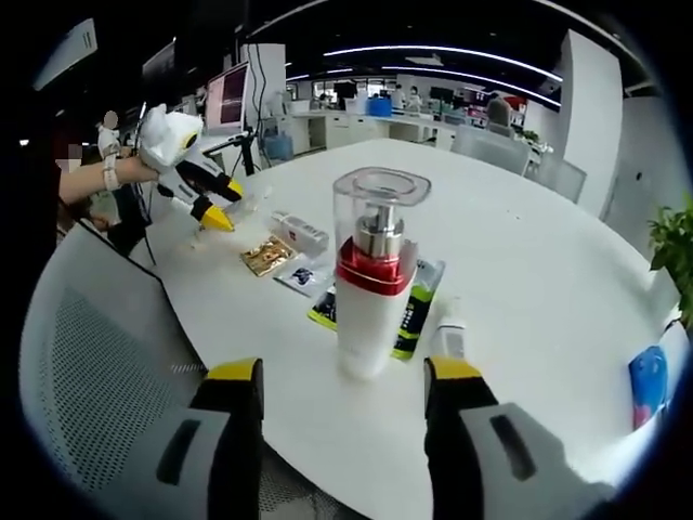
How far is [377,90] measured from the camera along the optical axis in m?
4.542

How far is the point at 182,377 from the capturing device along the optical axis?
170mm

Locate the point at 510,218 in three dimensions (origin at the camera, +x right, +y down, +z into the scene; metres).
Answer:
(0.381, -0.095, 0.416)

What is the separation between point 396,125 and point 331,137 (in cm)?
93.9

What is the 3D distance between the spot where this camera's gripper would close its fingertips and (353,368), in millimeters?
58

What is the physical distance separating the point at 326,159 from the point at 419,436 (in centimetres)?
75.6

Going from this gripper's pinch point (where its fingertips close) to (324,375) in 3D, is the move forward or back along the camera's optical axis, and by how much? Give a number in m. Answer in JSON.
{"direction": "forward", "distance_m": 0.057}

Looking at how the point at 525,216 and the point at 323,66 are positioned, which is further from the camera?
the point at 323,66

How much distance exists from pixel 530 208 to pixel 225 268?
73.1 cm

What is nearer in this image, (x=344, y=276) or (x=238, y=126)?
(x=344, y=276)

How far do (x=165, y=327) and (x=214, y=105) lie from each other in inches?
31.03

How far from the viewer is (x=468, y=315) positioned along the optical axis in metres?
0.228

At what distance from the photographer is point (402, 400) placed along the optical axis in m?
0.163

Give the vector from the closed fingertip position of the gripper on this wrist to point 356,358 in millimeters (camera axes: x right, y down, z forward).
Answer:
(-2, 17, 30)

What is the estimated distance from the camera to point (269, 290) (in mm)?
265

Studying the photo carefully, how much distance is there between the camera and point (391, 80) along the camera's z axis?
14.167 feet

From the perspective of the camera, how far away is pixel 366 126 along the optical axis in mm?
2421

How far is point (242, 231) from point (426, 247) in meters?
0.308

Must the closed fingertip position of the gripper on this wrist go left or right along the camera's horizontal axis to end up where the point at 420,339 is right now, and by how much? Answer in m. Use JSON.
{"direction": "right", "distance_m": 0.065}

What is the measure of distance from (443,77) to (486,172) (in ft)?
17.681

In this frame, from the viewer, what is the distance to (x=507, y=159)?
0.834 meters

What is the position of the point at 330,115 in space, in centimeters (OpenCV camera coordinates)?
(-17.9, -194.1, 263.2)

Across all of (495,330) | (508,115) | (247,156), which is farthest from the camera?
(508,115)

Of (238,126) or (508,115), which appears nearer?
(238,126)

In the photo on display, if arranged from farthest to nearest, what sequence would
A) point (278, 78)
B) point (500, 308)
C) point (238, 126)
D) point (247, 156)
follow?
point (278, 78), point (247, 156), point (238, 126), point (500, 308)

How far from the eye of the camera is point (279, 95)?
3.146 meters

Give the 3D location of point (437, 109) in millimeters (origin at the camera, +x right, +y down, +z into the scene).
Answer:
(2140, -3414, 4069)
